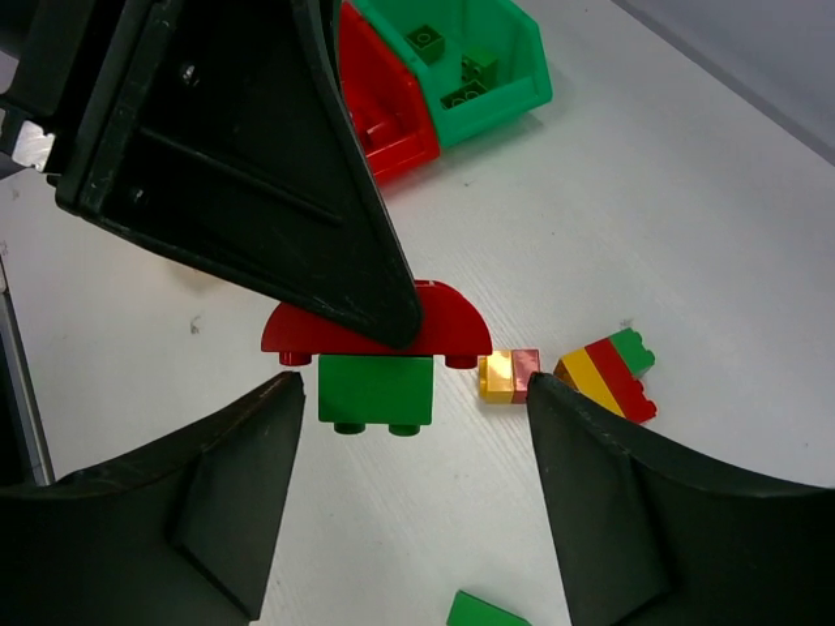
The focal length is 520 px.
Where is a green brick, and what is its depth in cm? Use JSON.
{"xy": [363, 390], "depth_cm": 14.1}
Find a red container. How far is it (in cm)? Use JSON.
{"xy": [384, 97], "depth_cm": 49.3}
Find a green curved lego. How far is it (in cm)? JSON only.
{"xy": [474, 52], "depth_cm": 51.6}
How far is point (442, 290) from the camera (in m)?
0.140
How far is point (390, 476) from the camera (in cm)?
36.7
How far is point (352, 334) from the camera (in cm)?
13.9
